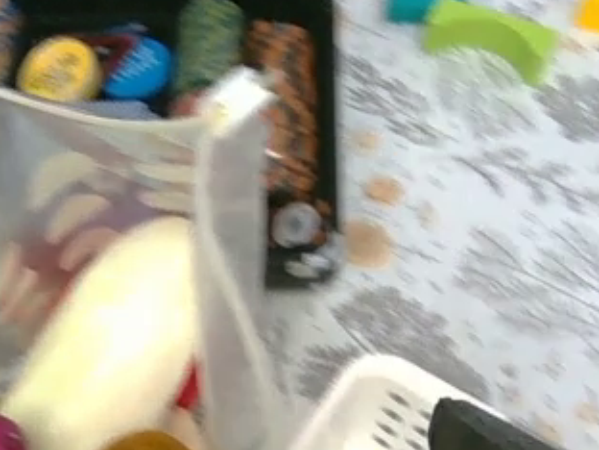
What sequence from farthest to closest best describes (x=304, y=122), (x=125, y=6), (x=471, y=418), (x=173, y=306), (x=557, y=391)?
1. (x=125, y=6)
2. (x=304, y=122)
3. (x=557, y=391)
4. (x=173, y=306)
5. (x=471, y=418)

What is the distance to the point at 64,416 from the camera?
0.928 ft

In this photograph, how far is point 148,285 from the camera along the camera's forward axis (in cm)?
30.4

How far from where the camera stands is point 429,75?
0.549m

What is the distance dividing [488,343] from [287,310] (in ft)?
0.350

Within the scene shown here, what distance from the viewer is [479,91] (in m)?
0.542

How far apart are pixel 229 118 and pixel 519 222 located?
0.325 meters

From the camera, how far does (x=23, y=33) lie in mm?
530

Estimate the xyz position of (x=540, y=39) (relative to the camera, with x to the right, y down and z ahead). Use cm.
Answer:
(14.3, -11.0, 53.8)

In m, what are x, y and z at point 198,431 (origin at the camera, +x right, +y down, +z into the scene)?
(-0.039, 0.079, 0.309)

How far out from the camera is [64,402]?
0.284 meters

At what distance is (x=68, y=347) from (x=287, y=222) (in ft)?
0.621

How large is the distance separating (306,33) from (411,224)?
13.3 centimetres

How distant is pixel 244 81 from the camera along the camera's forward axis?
19.9cm

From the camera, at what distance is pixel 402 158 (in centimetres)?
51.3

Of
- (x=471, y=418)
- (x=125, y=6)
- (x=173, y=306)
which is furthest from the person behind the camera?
(x=125, y=6)

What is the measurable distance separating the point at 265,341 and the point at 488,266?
130 millimetres

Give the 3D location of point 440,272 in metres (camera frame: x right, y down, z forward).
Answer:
(0.076, 0.027, 0.469)

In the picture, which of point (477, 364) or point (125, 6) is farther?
point (125, 6)

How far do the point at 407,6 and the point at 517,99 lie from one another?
0.305 ft

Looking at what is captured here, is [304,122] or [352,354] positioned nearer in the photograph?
[352,354]

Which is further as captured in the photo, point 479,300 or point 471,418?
point 479,300

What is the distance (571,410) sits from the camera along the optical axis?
426mm
